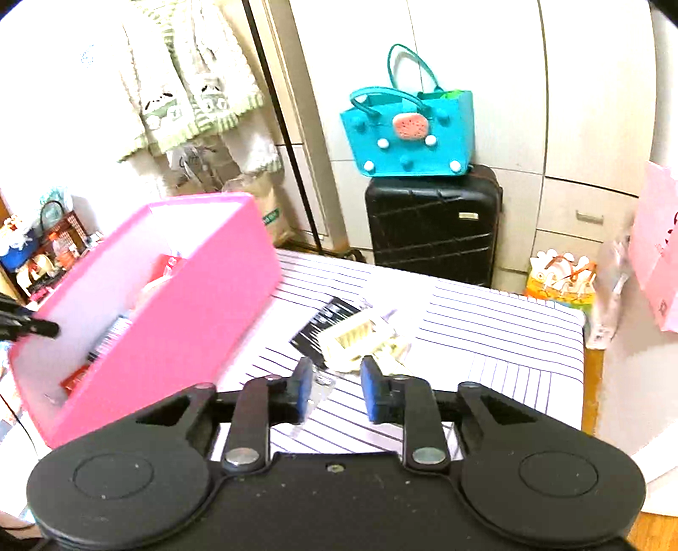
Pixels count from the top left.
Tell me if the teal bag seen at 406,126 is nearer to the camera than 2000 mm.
Yes.
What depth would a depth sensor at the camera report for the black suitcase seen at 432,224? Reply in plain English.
The scene depth at the black suitcase seen at 432,224 is 784 mm.
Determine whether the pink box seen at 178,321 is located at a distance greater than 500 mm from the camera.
No.
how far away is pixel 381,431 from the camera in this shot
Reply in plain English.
In this image, the depth of pixel 381,431 is roughly 218 mm.
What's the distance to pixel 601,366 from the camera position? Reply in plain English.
Pixel 601,366 appears at a camera distance of 779 mm.
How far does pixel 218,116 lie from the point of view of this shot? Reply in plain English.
As far as I can tell, pixel 218,116 is 944 mm from the camera.
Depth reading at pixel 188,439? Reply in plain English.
From the viewpoint of this photo, pixel 188,439 is 61 mm away.
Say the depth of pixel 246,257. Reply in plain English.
The depth of pixel 246,257 is 303 mm.
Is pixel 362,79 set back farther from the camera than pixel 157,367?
Yes.
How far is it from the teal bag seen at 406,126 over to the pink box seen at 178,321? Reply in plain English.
The distance from the teal bag seen at 406,126 to the pink box seen at 178,321 is 655 mm.
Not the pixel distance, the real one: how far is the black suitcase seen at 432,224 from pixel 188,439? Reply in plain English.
The distance of the black suitcase seen at 432,224 from pixel 188,439 is about 807 mm.
